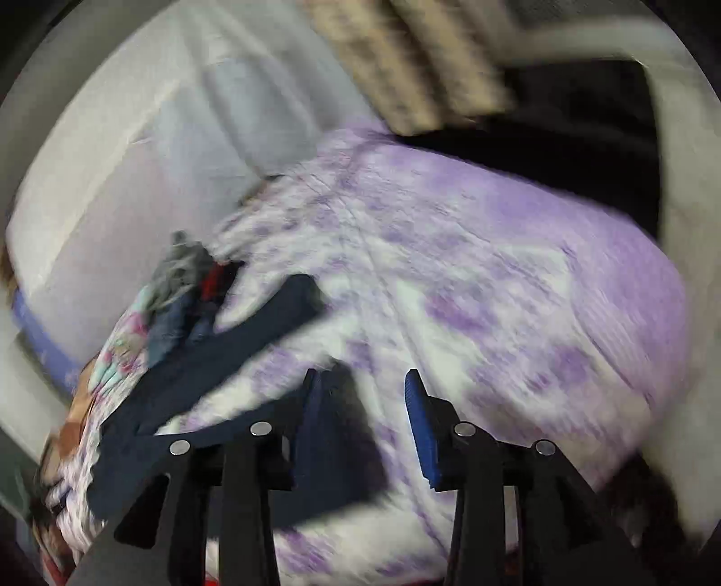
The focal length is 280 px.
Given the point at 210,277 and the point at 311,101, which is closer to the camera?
the point at 210,277

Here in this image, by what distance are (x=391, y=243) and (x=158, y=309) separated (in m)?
0.563

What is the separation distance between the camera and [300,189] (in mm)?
750

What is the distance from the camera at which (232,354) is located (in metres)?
0.343

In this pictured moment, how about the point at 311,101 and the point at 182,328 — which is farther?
the point at 311,101

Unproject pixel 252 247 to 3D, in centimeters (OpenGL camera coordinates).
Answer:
(-30.6, 16.8, -72.2)

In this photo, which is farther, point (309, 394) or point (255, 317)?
point (255, 317)

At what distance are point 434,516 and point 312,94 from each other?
102.0cm

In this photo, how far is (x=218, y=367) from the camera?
1.126 feet

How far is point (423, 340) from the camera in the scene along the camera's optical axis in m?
0.202

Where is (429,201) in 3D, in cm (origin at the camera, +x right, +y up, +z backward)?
(9.9, 15.6, -37.9)

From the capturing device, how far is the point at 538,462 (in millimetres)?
56

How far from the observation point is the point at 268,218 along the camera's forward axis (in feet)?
2.434

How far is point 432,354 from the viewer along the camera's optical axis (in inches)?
7.44

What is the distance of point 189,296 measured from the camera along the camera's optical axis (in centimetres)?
46.8

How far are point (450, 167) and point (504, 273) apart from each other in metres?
0.293

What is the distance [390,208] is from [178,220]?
82.3 centimetres

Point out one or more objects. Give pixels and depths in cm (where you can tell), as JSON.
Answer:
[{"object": "pants", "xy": [216, 369], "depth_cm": 34.1}, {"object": "white curtain", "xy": [134, 149]}]
